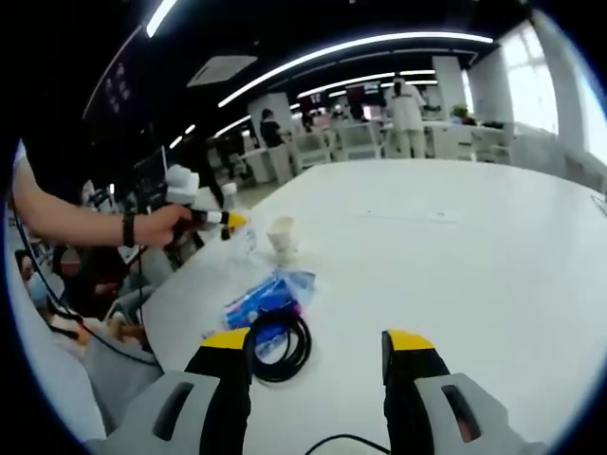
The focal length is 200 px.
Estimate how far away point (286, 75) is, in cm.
385.7
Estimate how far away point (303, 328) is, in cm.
27.0
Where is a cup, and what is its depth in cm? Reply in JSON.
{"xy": [279, 232], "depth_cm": 39.8}
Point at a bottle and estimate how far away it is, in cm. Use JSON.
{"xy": [232, 203], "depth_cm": 43.5}
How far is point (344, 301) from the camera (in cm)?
31.2
